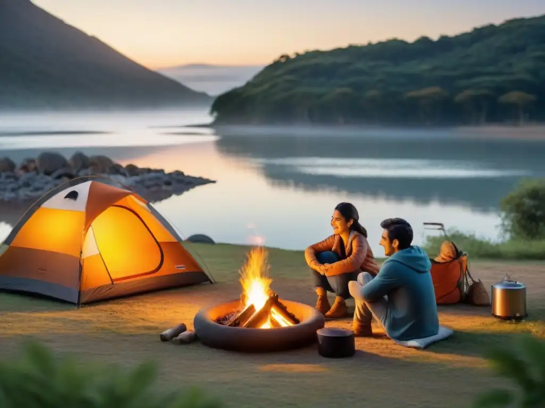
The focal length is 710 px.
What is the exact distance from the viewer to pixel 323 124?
52469mm

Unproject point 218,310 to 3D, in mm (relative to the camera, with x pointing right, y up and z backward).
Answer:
(-441, -871, -5793)

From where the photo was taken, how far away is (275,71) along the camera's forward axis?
52062 millimetres

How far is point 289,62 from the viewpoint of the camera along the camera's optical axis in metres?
51.5

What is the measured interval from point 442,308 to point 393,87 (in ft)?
142

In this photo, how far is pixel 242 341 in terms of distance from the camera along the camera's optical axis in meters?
5.20

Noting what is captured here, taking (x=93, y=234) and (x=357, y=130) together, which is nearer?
(x=93, y=234)

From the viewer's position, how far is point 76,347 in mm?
5426

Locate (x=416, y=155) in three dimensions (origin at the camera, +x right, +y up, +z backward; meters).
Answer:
(11.66, 3.94, -57.47)

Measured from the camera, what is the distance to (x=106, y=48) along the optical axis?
79.1 metres

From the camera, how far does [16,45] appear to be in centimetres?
7762

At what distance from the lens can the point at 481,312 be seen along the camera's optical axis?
6543 millimetres

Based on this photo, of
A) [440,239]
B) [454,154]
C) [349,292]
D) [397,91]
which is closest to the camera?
[349,292]

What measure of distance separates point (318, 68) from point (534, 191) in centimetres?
3682

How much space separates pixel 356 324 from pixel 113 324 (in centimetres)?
209

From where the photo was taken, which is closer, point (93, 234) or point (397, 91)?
point (93, 234)

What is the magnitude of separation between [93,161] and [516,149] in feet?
139

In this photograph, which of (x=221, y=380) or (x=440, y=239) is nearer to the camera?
(x=221, y=380)

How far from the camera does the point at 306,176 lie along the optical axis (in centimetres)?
4222

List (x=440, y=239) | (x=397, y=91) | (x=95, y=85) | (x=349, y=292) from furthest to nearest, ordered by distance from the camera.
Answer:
(x=95, y=85), (x=397, y=91), (x=440, y=239), (x=349, y=292)

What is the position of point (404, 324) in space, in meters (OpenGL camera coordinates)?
(0.99, -0.90, -5.31)

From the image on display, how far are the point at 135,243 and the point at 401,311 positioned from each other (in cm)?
330

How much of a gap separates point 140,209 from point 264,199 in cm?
2358
